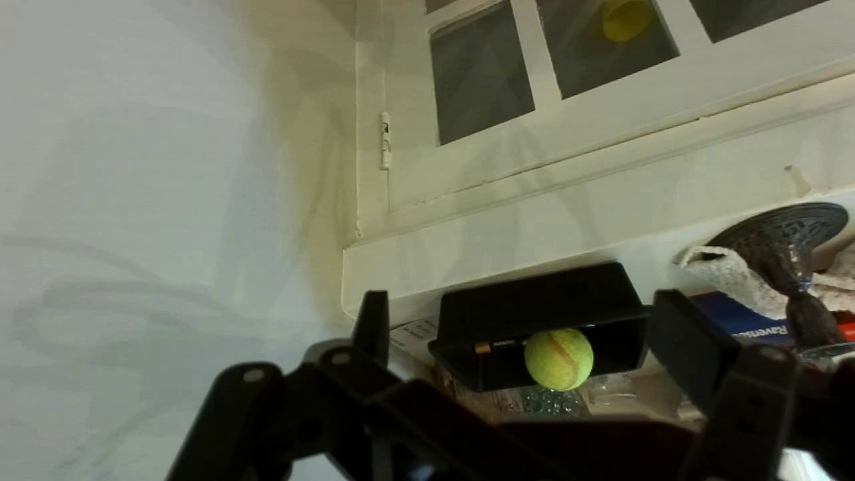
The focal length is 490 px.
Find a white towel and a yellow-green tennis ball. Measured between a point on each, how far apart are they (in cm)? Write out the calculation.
White towel: at (725, 271), depth: about 36.8 cm
Yellow-green tennis ball: at (559, 353), depth: about 43.8 cm
Gap in the image plane: about 13.1 cm
Depth gap = 43.8 - 36.8 = 7.0 cm
Total distance = sqrt(gap in the image plane^2 + depth gap^2) = sqrt(13.1^2 + 7.0^2) = 14.9 cm
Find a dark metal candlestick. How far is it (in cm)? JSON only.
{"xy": [776, 239], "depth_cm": 33.9}
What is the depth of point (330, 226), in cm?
45.0
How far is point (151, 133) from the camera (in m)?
0.289
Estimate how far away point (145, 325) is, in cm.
25.3
